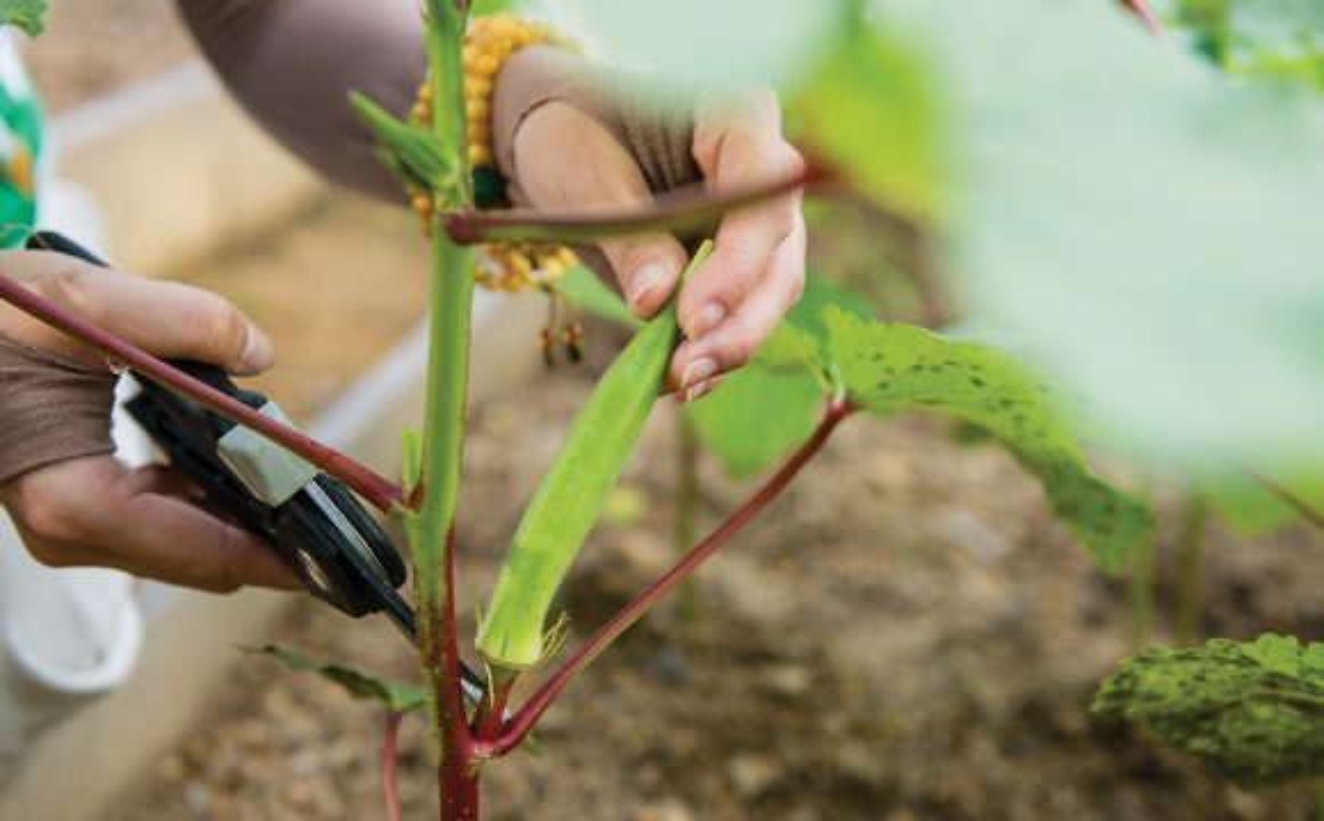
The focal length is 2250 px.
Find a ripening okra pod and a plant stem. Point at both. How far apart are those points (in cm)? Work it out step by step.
Ripening okra pod: at (574, 493), depth ≈ 60.7 cm
Plant stem: at (660, 587), depth ≈ 62.1 cm
Difference across the image ≈ 3.5 cm
Depth difference = 62.1 - 60.7 = 1.4 cm
Total distance = sqrt(difference across the image^2 + depth difference^2) = sqrt(3.5^2 + 1.4^2) = 3.8 cm
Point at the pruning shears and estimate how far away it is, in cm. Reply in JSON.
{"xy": [275, 491], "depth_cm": 61.8}
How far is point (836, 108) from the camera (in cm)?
35.1
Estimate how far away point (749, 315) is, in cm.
60.6
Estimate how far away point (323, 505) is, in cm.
63.0
